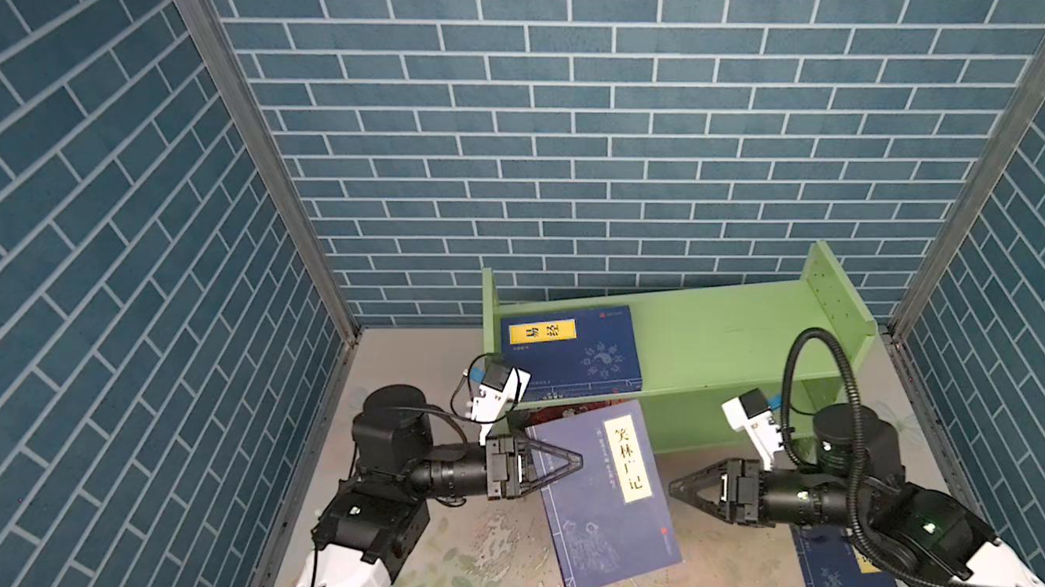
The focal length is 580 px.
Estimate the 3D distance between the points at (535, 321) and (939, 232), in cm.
81.0
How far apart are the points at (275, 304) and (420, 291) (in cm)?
28.1
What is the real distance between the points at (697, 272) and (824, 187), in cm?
28.0
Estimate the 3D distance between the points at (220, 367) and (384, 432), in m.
0.511
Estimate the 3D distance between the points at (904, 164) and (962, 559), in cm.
76.1
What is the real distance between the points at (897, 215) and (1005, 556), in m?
0.779
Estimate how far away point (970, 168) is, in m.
1.002
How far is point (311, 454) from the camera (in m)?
1.111
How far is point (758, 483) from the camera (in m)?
0.576
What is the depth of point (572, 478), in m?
0.630
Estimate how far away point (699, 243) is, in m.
1.118
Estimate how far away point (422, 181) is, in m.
1.018
